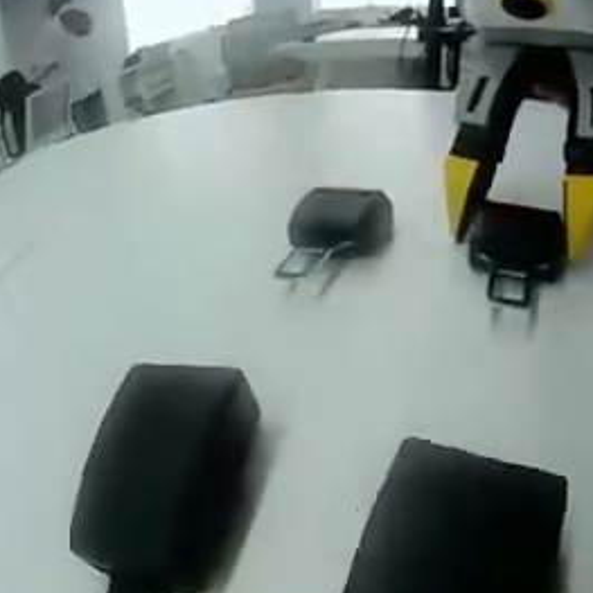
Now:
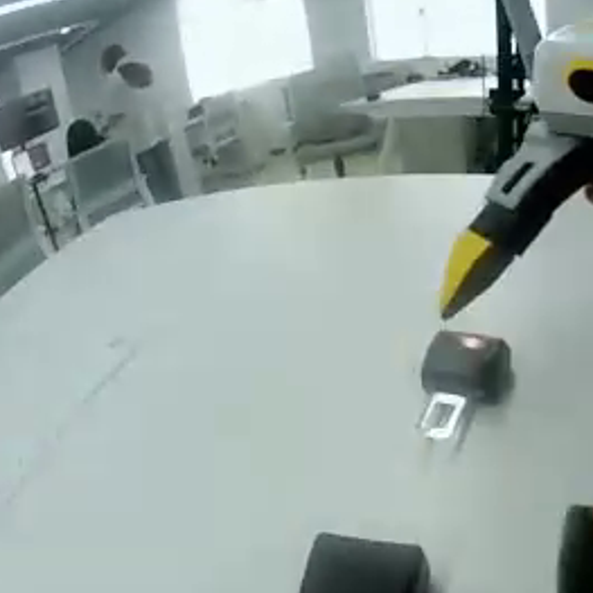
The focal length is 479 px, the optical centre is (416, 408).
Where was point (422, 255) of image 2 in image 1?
[321, 146]
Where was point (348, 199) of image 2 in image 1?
[259, 111]
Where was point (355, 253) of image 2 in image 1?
[253, 149]
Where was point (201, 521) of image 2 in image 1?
[45, 388]
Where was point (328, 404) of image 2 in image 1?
[192, 268]
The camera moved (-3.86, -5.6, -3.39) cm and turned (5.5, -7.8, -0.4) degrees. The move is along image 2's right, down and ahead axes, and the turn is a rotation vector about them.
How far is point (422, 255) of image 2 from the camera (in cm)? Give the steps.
Match in image 1: (321, 146)
Lens distortion: too large to triangulate
Depth by eye ≈ 46.6 cm
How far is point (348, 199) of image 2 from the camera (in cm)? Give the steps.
Match in image 1: (259, 111)
Lens distortion: too large to triangulate
Depth by eye ≈ 64.1 cm
